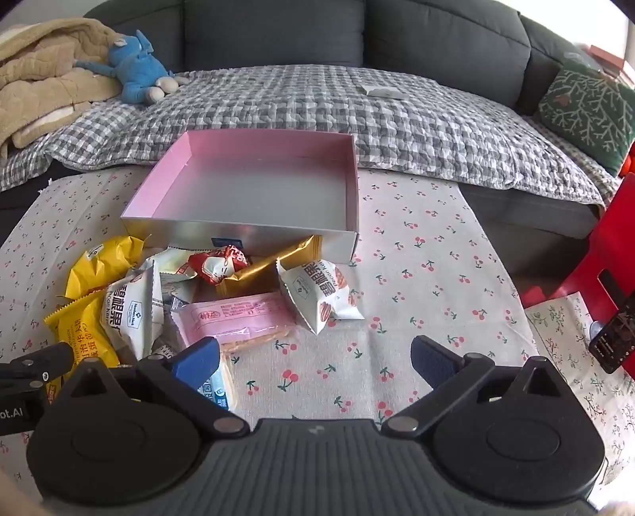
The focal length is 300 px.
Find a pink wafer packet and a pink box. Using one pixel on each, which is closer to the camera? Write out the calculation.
Pink wafer packet: at (241, 323), depth ≈ 19.8 cm
Pink box: at (261, 190), depth ≈ 36.1 cm
Comparison: 19.8 < 36.1
Answer: pink wafer packet
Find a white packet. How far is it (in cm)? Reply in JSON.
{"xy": [318, 289], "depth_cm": 21.6}
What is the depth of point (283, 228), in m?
0.263
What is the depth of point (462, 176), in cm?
41.2
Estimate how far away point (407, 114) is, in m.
0.426
